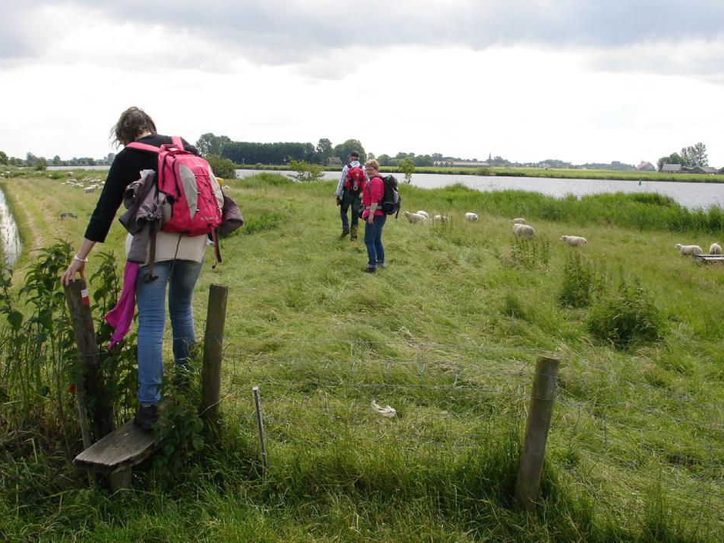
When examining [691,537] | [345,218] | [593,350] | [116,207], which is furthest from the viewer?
[345,218]

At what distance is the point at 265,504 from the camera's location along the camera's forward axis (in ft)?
9.95

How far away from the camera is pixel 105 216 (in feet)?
10.7

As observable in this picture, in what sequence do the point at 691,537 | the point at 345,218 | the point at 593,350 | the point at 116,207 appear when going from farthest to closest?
the point at 345,218
the point at 593,350
the point at 116,207
the point at 691,537

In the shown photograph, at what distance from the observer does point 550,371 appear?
2729 mm

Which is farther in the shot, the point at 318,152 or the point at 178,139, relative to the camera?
the point at 318,152

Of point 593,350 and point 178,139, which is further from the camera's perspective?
point 593,350

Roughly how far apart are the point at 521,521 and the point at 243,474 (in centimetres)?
154

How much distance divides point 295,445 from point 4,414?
6.25 ft

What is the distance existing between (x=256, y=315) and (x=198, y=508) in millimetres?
3947

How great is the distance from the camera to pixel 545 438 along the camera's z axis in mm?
2799

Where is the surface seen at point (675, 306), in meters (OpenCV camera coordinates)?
(4.16, 0.46, 7.41)

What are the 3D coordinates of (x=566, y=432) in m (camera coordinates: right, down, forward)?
(1.42, 1.12, 3.85)

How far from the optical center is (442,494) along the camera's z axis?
300 centimetres

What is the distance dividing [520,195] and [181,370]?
816 inches

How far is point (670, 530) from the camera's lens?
8.85ft

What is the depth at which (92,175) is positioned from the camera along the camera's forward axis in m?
46.4

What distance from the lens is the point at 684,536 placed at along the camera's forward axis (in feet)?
8.80

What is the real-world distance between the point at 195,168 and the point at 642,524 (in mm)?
3036

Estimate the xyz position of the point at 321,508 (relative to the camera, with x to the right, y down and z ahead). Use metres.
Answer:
(-0.22, 1.28, 2.99)

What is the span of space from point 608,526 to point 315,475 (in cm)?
152

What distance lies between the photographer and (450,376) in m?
4.67

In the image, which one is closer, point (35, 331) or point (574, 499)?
point (574, 499)
